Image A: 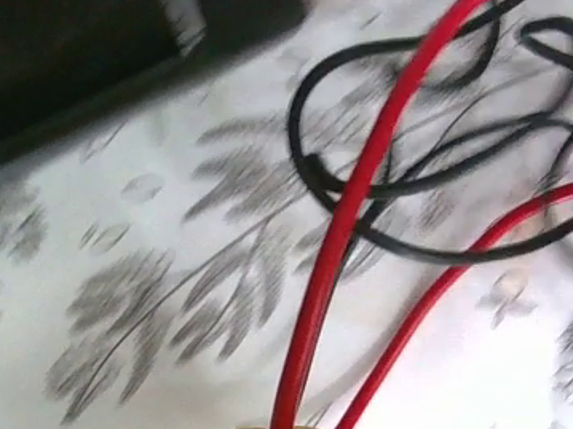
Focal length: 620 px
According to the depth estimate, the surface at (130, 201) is 10.6 centimeters from the camera.
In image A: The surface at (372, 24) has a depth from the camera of 11.1 centimeters.
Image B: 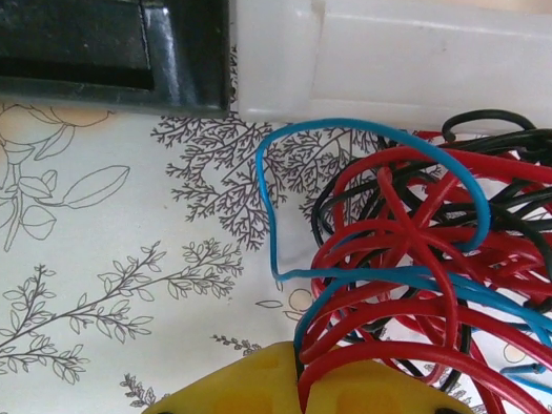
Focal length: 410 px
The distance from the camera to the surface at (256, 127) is 12.2 centimeters.
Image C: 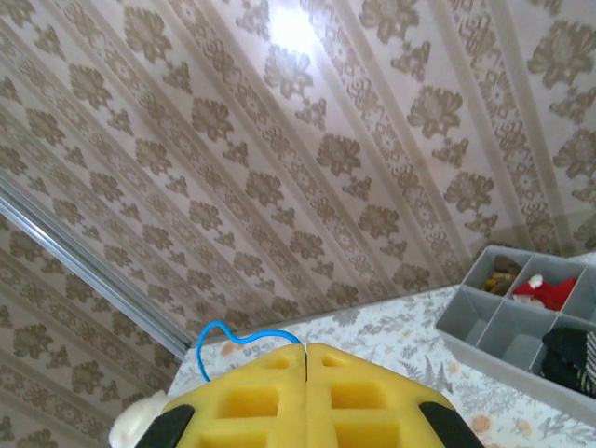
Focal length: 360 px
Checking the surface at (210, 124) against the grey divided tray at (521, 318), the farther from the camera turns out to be the surface at (210, 124).
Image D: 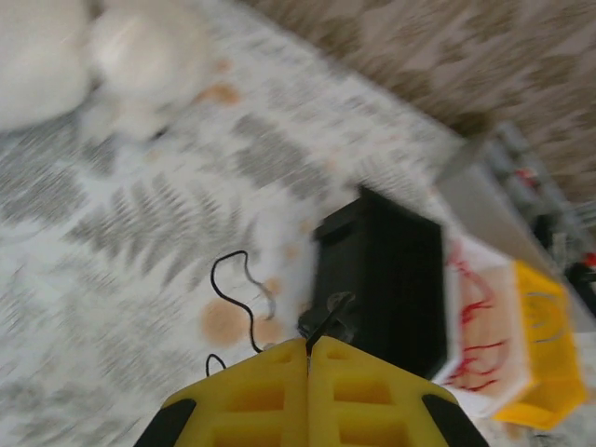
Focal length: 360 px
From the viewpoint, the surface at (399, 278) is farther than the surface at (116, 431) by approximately 12.9 centimeters.
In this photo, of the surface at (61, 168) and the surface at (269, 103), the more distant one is the surface at (269, 103).
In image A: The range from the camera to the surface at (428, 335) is 11.8 centimeters.
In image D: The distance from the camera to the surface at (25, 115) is 24.3 centimeters.
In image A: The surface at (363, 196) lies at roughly 7.5 centimeters from the camera.
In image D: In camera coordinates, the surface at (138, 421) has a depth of 25.3 centimeters.
